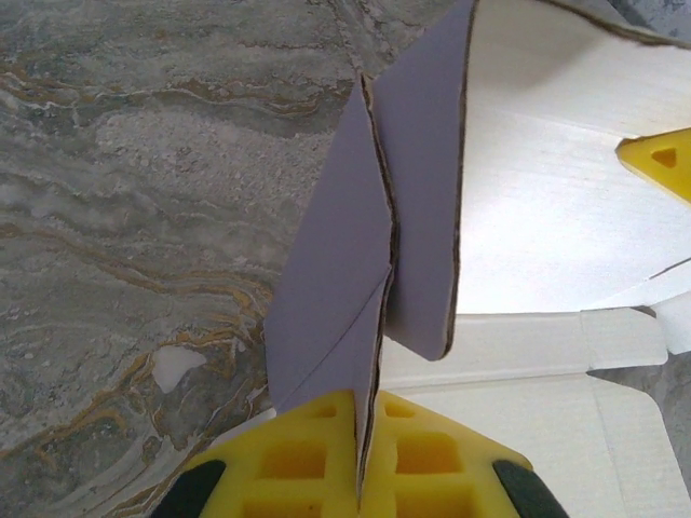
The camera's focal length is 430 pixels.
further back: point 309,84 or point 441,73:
point 309,84
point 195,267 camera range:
20.2 cm
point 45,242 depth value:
18.2 cm
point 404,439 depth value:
7.0 cm
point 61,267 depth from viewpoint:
18.1 cm
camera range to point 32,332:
16.9 cm
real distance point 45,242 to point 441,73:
18.8 cm
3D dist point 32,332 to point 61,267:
2.9 cm
